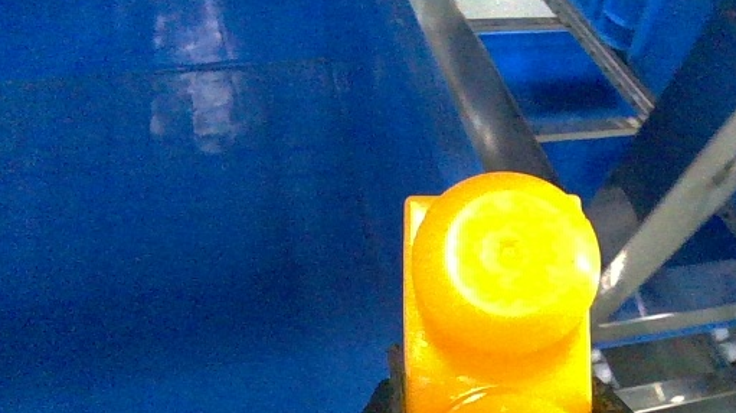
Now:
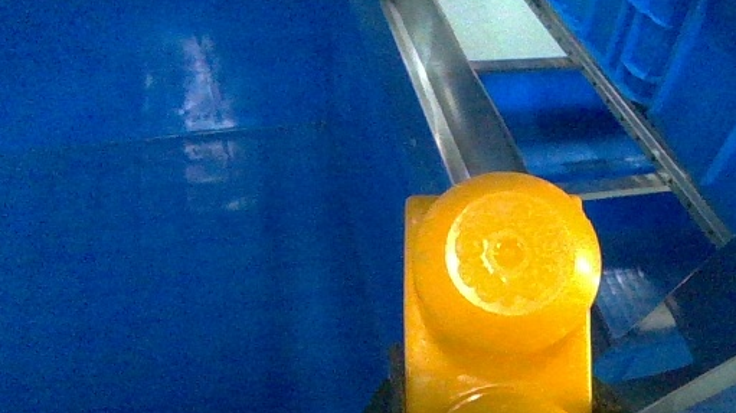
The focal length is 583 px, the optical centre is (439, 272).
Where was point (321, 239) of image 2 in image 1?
[320, 156]
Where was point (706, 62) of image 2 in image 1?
[679, 2]
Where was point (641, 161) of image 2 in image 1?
[622, 106]
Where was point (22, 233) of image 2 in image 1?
[43, 147]
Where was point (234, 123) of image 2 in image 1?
[239, 57]
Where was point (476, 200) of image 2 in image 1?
moved
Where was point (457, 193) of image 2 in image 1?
moved
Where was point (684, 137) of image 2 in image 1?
[661, 77]
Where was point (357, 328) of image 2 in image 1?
[352, 229]
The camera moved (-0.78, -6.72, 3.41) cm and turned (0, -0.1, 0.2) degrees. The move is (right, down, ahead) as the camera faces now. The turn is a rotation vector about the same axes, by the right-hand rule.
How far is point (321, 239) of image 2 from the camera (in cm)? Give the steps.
Same point in image 1: (320, 156)
Lens distortion: small
With the camera's turn undone = (320, 156) rotated by (0, 0.1, -0.2) degrees = (321, 156)
Shift in y = 156 - 239 = -83 px
Pixels from centre = 156 - 272 = -116 px
Depth = (focal length × move down - pixels from centre × move ahead) / shift = (583 × (-6.72) - (-116) × 3.41) / (-83) = (-3917.76 - (-395.56)) / (-83) = -3522.2 / (-83) = 42.4 cm
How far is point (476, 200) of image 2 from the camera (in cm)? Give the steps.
Same point in image 1: it moved, so can't triangulate
Estimated depth ≈ 8.1 cm
